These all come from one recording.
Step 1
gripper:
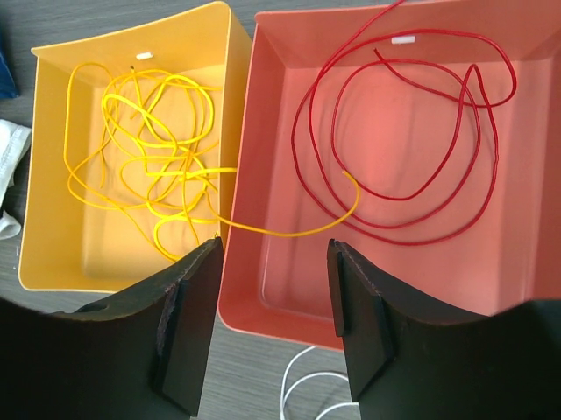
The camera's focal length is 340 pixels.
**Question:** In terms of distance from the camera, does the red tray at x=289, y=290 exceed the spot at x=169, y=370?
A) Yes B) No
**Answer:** A)

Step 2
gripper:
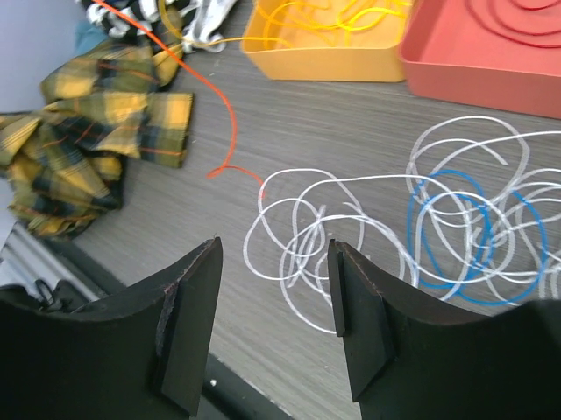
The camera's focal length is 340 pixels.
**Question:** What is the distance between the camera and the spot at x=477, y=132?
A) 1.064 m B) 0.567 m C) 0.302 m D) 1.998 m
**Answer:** C)

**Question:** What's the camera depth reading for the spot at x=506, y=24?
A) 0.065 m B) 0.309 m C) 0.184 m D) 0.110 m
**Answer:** B)

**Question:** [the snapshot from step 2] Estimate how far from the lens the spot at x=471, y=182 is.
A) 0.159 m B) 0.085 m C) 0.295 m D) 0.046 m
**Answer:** C)

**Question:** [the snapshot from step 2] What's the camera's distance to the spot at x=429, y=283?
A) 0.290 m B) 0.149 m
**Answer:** A)

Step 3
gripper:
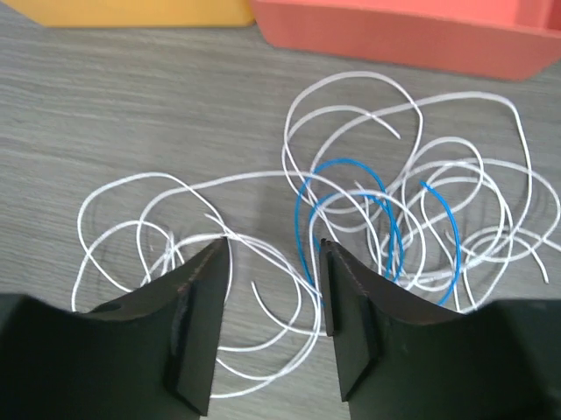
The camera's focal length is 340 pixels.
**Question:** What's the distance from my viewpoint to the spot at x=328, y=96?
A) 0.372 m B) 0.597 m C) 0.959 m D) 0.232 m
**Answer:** D)

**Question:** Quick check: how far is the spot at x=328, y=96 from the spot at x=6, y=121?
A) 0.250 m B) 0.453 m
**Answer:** A)

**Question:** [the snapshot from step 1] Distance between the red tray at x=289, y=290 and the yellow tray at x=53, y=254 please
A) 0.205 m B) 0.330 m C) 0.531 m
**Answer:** A)

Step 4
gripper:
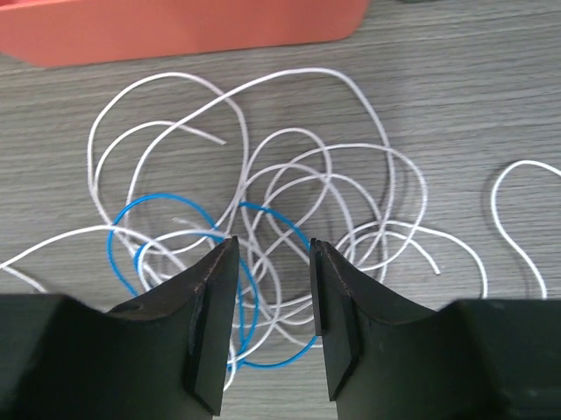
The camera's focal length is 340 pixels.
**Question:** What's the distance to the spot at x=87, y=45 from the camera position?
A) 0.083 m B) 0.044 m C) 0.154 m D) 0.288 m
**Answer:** C)

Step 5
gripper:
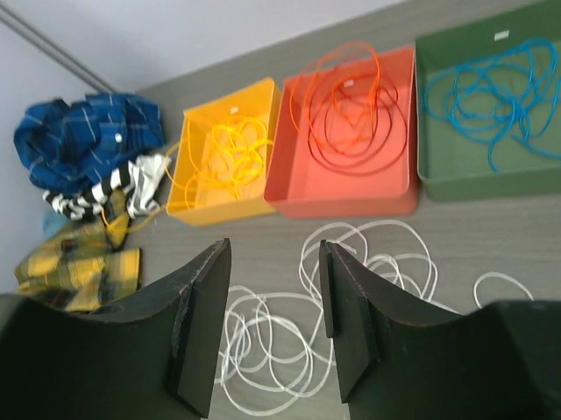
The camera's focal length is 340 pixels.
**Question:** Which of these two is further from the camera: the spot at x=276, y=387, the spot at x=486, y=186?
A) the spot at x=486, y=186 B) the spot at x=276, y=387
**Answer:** B)

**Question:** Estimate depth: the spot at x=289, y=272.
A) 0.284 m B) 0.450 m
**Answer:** B)

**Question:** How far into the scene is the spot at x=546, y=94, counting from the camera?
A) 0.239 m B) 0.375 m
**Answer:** B)

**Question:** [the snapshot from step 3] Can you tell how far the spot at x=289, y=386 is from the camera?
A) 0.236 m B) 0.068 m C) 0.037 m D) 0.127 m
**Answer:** A)

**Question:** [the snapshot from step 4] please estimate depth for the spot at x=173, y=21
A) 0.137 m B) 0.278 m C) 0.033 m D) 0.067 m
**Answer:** A)

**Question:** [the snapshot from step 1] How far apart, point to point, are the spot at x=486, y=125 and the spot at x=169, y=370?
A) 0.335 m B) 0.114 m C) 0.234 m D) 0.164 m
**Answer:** C)

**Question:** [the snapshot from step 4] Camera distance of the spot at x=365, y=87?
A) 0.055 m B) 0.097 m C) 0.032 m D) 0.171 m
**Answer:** D)

